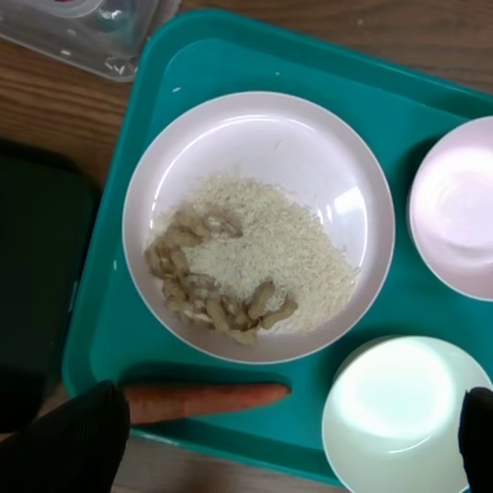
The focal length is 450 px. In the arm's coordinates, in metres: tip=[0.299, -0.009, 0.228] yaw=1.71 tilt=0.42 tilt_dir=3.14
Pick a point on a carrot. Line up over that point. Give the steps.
Carrot: pixel (162, 403)
Where the gripper would land: (274, 283)
Offset right in the image: about -0.075 m
Offset up in the image: about -0.081 m
Image right, in the arm's axes = (cos(yaw), sin(yaw)) = (cos(1.71), sin(1.71)) = (-0.139, 0.990)
Image up, in the arm's axes = (-sin(yaw), cos(yaw)) = (-0.990, -0.139)
Move = offset right * image right + offset up * image up = -0.075 * (-0.139, 0.990) + (-0.081) * (-0.990, -0.139) = (0.091, -0.063) m
New position = tip + move = (0.299, -0.009) + (0.091, -0.063) = (0.390, -0.072) m
Length of the move = sqrt(0.091^2 + (-0.063)^2) = 0.111 m
Lined up already (within 0.02 m)? 0.111 >= 0.02, so no
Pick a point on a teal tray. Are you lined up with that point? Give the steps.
Teal tray: pixel (217, 55)
Where the gripper would land: (274, 283)
Offset right in the image: about -0.041 m
Offset up in the image: about 0.160 m
Image right, in the arm's axes = (cos(yaw), sin(yaw)) = (cos(1.71), sin(1.71)) = (-0.139, 0.990)
Image up, in the arm's axes = (-sin(yaw), cos(yaw)) = (-0.990, -0.139)
Move = offset right * image right + offset up * image up = -0.041 * (-0.139, 0.990) + 0.160 * (-0.990, -0.139) = (-0.153, -0.063) m
New position = tip + move = (0.299, -0.009) + (-0.153, -0.063) = (0.146, -0.072) m
Length of the move = sqrt((-0.153)^2 + (-0.063)^2) = 0.165 m
Lined up (within 0.02 m)? 0.165 >= 0.02, so no
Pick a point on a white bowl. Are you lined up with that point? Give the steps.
White bowl: pixel (262, 136)
Where the gripper would land: (274, 283)
Offset right in the image: about -0.009 m
Offset up in the image: about 0.103 m
Image right, in the arm's axes = (cos(yaw), sin(yaw)) = (cos(1.71), sin(1.71)) = (-0.139, 0.990)
Image up, in the arm's axes = (-sin(yaw), cos(yaw)) = (-0.990, -0.139)
Move = offset right * image right + offset up * image up = -0.009 * (-0.139, 0.990) + 0.103 * (-0.990, -0.139) = (-0.101, -0.023) m
New position = tip + move = (0.299, -0.009) + (-0.101, -0.023) = (0.198, -0.032) m
Length of the move = sqrt((-0.101)^2 + (-0.023)^2) = 0.104 m
Lined up (within 0.02 m)? 0.104 >= 0.02, so no
